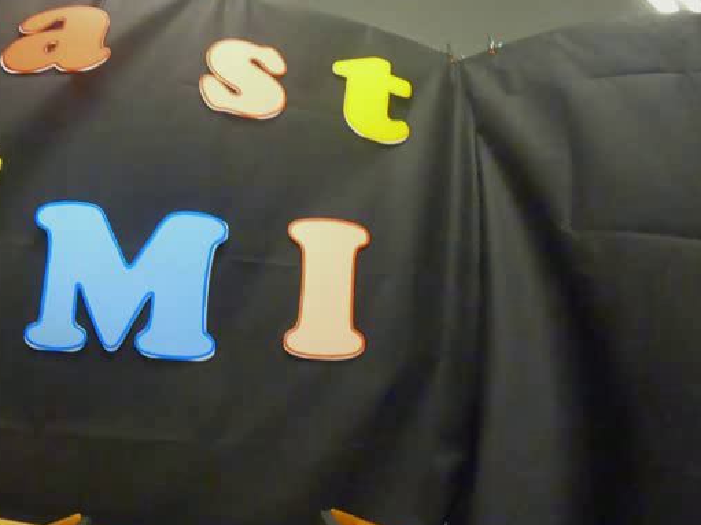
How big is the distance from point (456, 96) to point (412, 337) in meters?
0.72

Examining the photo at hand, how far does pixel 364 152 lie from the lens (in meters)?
0.96

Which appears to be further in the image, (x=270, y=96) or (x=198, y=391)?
(x=270, y=96)

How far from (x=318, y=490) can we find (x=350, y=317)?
0.42 metres

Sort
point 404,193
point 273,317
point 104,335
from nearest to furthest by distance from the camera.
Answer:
point 104,335 → point 273,317 → point 404,193

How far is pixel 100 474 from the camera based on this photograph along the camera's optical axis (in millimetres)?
632

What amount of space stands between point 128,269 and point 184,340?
18.0 centimetres

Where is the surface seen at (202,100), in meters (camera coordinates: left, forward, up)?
(0.266, 0.806, 0.380)

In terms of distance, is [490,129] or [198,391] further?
[490,129]

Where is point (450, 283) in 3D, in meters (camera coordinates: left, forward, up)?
(-0.222, 0.960, -0.043)

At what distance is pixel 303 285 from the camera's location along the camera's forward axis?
2.790 feet

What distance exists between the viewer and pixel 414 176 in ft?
3.33

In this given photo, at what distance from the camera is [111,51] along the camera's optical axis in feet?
2.38

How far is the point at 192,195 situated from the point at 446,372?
0.66 metres

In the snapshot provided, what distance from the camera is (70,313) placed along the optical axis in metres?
0.65

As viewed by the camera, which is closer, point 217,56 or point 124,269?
point 124,269

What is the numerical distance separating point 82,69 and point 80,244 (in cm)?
42.0

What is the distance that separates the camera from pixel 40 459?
0.58 meters

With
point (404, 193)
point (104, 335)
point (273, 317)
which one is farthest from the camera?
point (404, 193)

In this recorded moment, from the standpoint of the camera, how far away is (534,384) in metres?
0.76

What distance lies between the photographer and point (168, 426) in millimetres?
706

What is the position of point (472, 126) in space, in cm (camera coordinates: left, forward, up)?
(-33.2, 105.7, 39.2)

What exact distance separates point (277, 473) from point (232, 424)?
0.530ft
